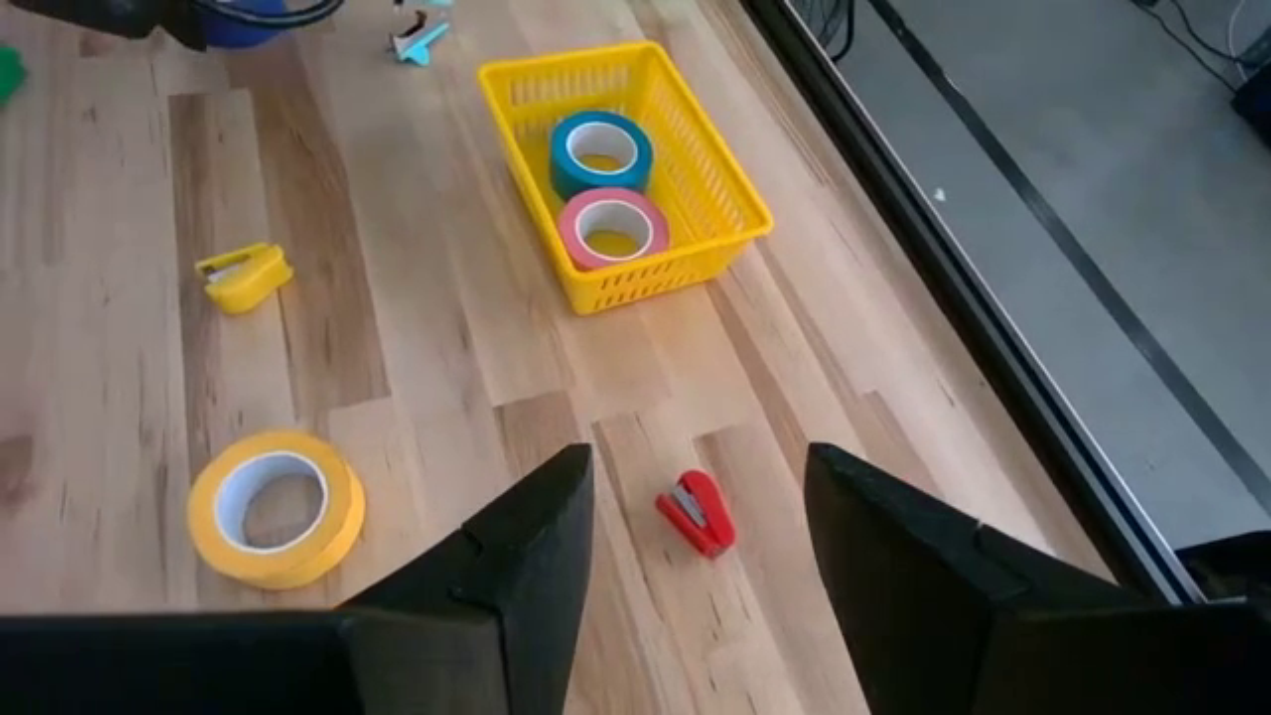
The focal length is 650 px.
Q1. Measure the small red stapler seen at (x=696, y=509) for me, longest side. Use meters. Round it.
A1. 0.04 m

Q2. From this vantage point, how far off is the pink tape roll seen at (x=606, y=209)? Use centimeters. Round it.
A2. 36 cm

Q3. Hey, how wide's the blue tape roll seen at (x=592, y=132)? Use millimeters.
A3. 58 mm

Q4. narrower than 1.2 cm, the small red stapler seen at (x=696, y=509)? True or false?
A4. false

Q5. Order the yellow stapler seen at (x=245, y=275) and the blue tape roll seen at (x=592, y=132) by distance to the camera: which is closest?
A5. the yellow stapler

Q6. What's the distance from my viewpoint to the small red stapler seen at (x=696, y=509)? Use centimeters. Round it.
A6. 30 cm

